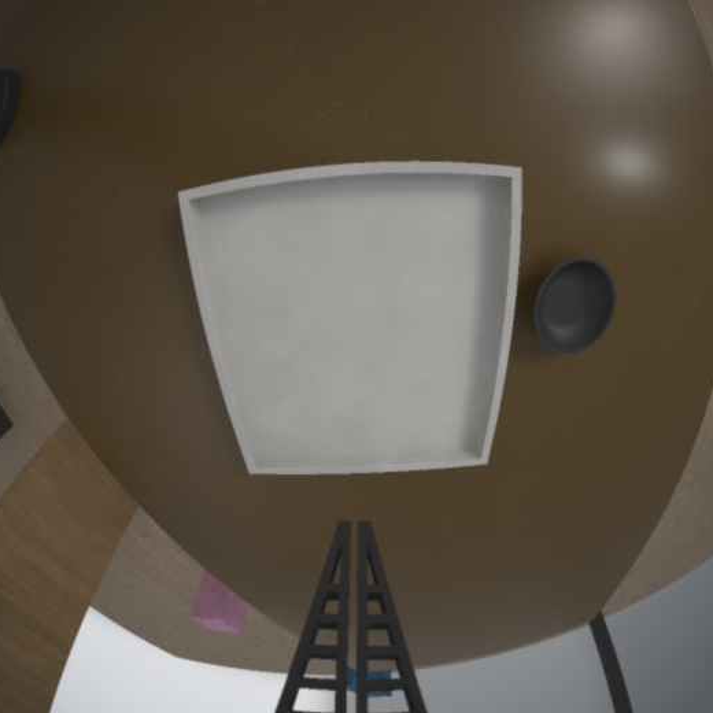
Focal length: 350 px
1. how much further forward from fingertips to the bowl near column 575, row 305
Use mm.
About 168 millimetres.
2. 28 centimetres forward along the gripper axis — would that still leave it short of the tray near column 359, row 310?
No
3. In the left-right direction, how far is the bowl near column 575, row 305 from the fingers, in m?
Approximately 0.179 metres to the right.
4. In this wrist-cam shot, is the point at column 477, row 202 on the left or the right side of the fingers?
Right, I think.
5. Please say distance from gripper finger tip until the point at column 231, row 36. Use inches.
It's 11.9 inches.
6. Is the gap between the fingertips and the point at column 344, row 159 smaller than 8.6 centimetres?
No
